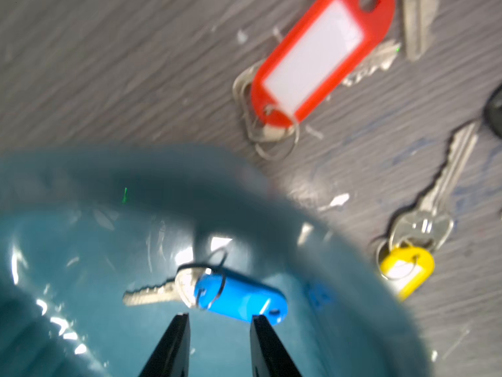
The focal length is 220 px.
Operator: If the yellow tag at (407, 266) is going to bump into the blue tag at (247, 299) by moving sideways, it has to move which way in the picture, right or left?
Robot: left
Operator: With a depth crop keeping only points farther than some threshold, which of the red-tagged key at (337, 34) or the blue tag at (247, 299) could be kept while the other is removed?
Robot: the blue tag
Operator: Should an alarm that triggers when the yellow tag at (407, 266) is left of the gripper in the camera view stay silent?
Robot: yes
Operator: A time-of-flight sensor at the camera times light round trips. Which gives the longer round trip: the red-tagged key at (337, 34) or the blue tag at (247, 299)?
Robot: the blue tag
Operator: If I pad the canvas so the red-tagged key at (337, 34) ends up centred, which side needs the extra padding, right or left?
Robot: right
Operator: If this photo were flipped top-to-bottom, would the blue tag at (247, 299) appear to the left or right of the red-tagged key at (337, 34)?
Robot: left
